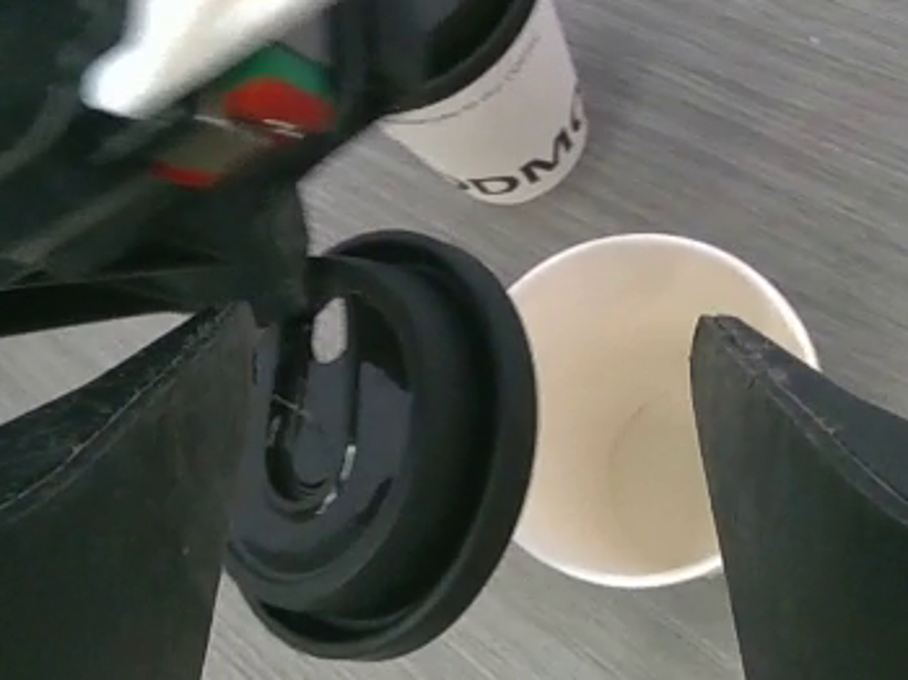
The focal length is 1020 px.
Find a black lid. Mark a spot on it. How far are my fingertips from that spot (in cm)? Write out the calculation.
Where the fingertips would meet: pixel (467, 345), depth ≈ 14.9 cm
Black lid: pixel (387, 468), depth ≈ 18.9 cm
Forward = object depth - fingertip depth = 18.9 - 14.9 = 4.0 cm
Right of the fingertips ≈ -1.6 cm
Down from the fingertips ≈ 2.8 cm
Straight-line distance = √(forward² + right² + down²) = √(4.0² + (-1.6)² + 2.8²) = 5.1 cm
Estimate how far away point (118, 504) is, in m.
0.095
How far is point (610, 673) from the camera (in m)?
0.326
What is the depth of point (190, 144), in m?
0.097
